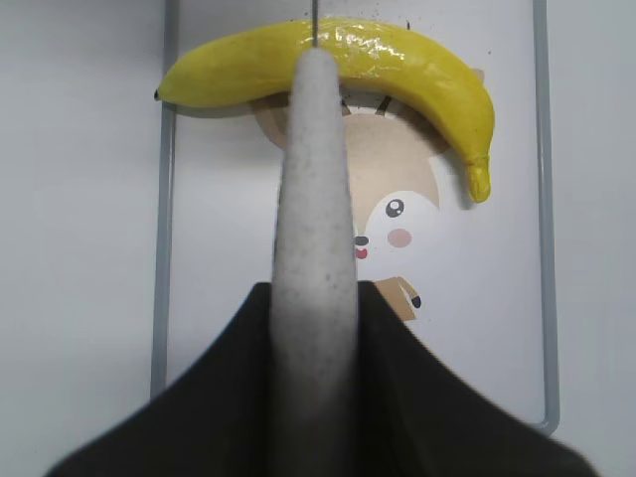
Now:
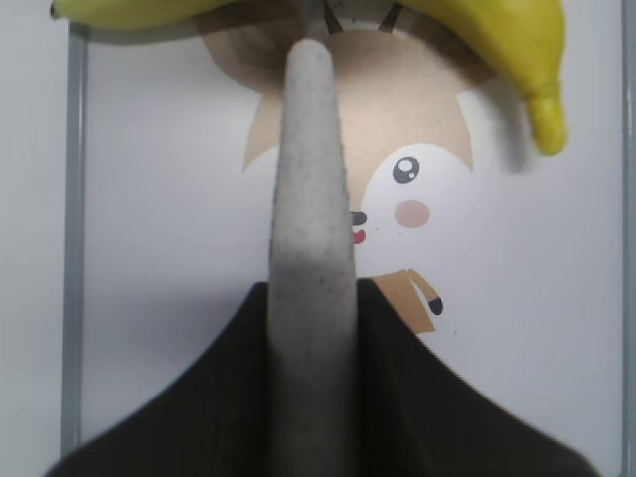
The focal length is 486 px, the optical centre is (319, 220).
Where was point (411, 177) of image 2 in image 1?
[398, 213]
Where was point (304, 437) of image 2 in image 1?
moved
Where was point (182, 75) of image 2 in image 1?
[240, 140]
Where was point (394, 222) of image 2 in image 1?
[387, 243]
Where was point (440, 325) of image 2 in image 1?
[419, 315]
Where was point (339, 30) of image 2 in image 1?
[349, 113]
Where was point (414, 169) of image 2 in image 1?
[400, 207]
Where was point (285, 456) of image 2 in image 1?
on the gripper
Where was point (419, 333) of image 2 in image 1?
[405, 321]
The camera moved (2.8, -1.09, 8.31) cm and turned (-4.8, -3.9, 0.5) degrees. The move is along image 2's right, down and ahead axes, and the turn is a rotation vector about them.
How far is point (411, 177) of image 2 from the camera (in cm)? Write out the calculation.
Match in image 1: (398, 213)
Lens distortion: small
Without the rotation = (398, 213) rotated by (4.8, 3.9, -0.5) degrees = (433, 171)
Shift in x = 433 - 411 = 22 px
Pixels from centre = 433 - 319 = 114 px
Depth = (focal length × move right - pixels from centre × move ahead) / shift = (486 × 2.8 - 114 × 8.31) / 22 = (1360.8 - 947.34) / 22 = 413.46 / 22 = 18.8 cm
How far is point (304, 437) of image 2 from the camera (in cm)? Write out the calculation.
Match in image 1: it moved, so can't triangulate
Depth by eye ≈ 8.4 cm
